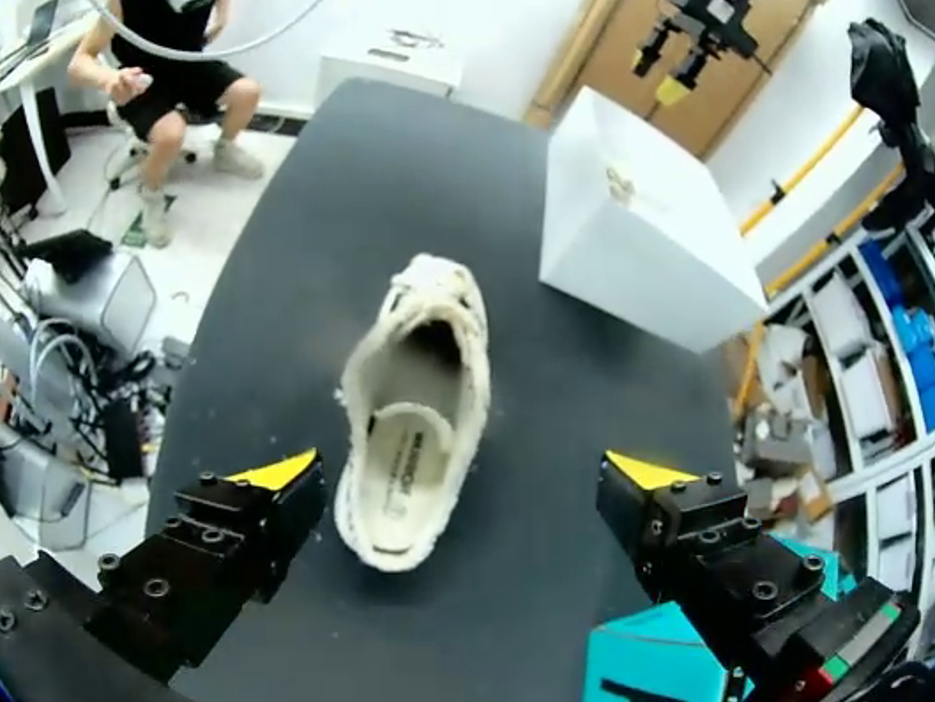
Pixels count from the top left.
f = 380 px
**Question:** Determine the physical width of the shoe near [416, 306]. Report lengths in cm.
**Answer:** 9.1

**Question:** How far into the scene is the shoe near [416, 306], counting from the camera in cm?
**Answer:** 26.5

